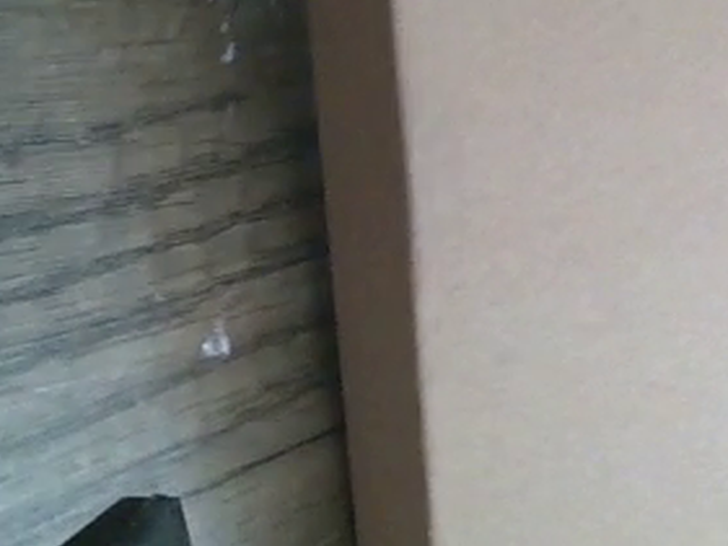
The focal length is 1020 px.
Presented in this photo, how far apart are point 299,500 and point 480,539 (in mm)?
35

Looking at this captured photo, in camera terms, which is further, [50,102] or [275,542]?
[275,542]

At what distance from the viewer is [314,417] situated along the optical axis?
0.18 metres

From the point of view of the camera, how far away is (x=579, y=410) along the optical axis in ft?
0.53

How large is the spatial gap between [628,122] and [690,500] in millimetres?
72

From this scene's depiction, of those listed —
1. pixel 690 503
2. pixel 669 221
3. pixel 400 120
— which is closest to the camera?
pixel 400 120

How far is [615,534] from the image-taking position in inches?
6.82

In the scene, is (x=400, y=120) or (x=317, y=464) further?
(x=317, y=464)

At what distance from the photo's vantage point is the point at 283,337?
178 mm

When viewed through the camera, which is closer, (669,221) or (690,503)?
(669,221)

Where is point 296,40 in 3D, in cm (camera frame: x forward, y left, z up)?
(17.7, 1.2, 4.1)

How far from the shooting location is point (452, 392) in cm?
15.2

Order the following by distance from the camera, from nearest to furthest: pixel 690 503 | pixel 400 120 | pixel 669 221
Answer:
pixel 400 120 < pixel 669 221 < pixel 690 503

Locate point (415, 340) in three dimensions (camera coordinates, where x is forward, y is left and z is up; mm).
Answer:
(148, -8, -10)

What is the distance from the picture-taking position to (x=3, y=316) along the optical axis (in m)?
0.14

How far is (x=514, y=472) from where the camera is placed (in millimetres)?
161

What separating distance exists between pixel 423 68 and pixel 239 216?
0.05 m

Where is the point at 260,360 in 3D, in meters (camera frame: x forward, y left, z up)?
(0.174, 0.017, -0.014)

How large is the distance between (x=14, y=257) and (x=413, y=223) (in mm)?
54

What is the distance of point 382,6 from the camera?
0.14 metres

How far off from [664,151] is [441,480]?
0.06 metres

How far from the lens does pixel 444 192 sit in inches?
5.59
